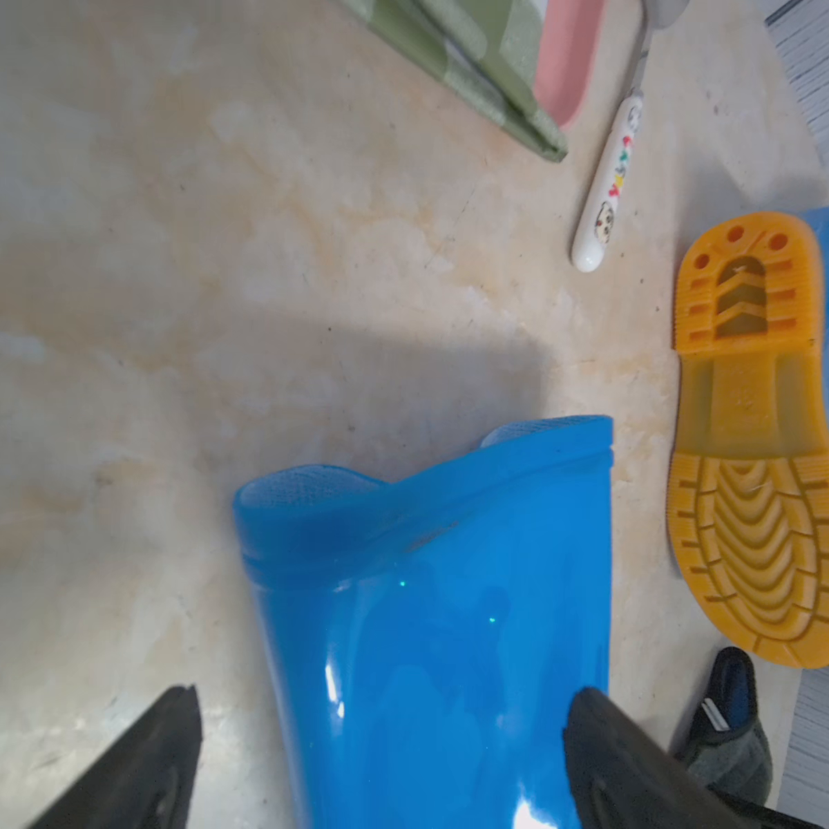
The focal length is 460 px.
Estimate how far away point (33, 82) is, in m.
0.098
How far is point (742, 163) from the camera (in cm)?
30.8
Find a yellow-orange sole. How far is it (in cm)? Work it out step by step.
Position in the image: (765, 533)
Edge pixels: (719, 226), (786, 665)
Span in pixels = sqrt((786 - 719)^2 + (665 - 226)^2) = 444 px
Actual span ≈ 22.9 cm
Depth = focal length * actual span / span in pixels = 460 * 22.9 / 444 = 23.7 cm
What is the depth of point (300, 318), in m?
0.138
